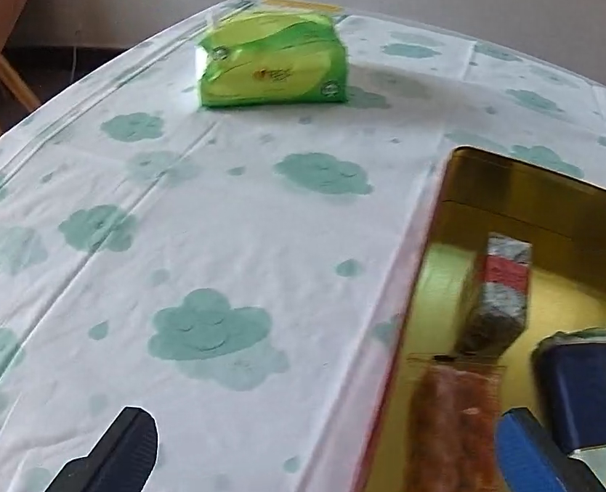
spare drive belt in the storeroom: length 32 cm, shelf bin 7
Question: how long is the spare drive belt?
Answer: The spare drive belt is 32 cm long.

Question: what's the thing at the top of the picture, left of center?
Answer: It's a soft pack in shiny green plastic wrapping.

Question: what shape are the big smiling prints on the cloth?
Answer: Puffy cloud shapes.

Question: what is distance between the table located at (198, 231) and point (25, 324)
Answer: I'd say 12.8 centimetres.

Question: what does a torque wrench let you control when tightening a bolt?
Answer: It lets you control how much torque is applied to the bolt.

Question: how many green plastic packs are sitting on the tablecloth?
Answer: There is one green plastic pack on the tablecloth.

